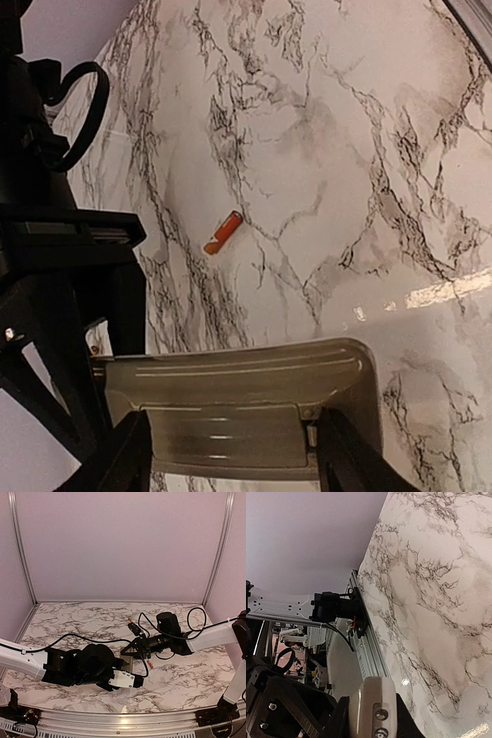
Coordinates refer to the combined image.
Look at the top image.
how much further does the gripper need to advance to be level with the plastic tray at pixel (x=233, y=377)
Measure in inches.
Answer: Around 0.6 inches to go.
